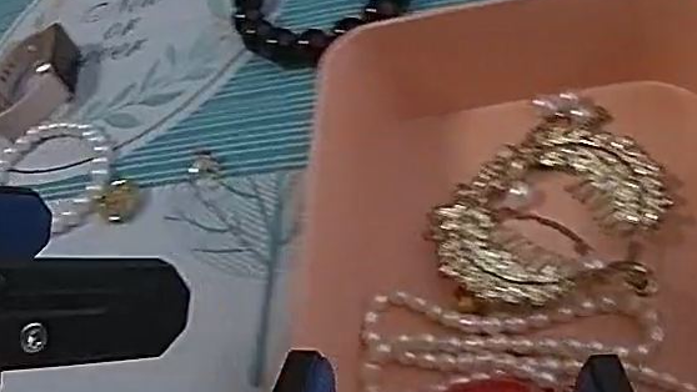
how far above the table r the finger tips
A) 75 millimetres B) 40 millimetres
A
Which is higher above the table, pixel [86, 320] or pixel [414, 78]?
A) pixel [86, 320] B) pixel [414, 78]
A
